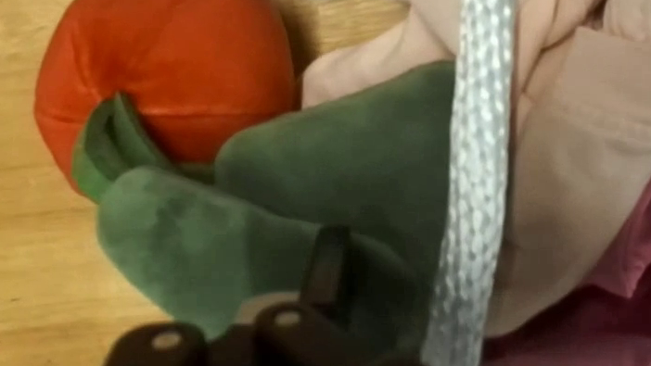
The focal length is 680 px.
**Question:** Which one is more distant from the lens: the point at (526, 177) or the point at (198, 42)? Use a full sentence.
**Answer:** Of the pair the point at (526, 177) and the point at (198, 42), the one farther out is the point at (198, 42).

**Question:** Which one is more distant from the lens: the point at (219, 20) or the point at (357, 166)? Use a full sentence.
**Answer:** Of the pair the point at (219, 20) and the point at (357, 166), the one farther out is the point at (219, 20).

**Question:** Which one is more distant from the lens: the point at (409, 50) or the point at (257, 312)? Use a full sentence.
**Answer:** Of the pair the point at (409, 50) and the point at (257, 312), the one farther out is the point at (409, 50).

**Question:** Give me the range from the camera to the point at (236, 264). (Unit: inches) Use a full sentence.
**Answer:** The point at (236, 264) has a depth from the camera of 6 inches.

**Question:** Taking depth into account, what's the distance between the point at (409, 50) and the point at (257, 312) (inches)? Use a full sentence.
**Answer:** Measured point to point, the point at (409, 50) and the point at (257, 312) are 4 inches apart.

